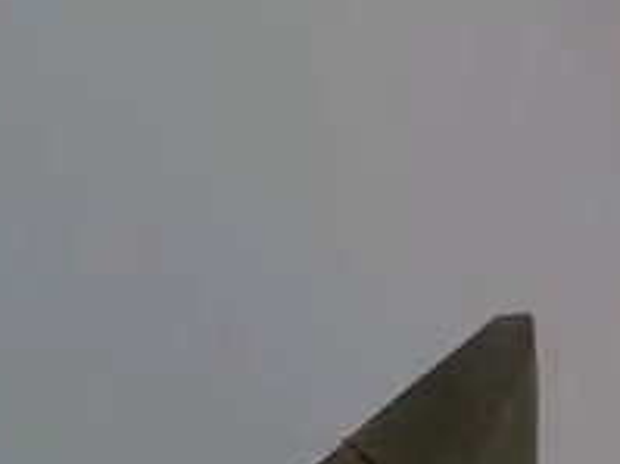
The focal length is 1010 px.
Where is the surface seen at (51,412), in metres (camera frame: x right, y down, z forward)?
(-0.052, 0.038, 0.235)

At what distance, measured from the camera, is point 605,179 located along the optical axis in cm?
25.1

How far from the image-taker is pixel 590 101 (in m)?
0.263

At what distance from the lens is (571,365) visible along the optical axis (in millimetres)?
228

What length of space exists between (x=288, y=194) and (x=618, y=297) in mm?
84

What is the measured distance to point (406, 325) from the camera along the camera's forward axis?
237 millimetres

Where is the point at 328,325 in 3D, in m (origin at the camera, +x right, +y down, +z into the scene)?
(0.005, 0.021, 0.239)

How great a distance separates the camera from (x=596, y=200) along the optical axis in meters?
0.248

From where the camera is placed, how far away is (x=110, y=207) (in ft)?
0.847

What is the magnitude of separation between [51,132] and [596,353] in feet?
0.470

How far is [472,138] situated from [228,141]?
6.1cm

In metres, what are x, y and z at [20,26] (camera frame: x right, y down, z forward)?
(-0.072, -0.053, 0.286)

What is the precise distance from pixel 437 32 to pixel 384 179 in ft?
0.162

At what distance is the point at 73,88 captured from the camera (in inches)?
10.85

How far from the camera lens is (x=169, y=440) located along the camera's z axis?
0.753 ft

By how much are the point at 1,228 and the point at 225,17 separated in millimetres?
78

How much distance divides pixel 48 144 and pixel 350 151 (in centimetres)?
7.2

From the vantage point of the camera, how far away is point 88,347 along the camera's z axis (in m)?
0.242
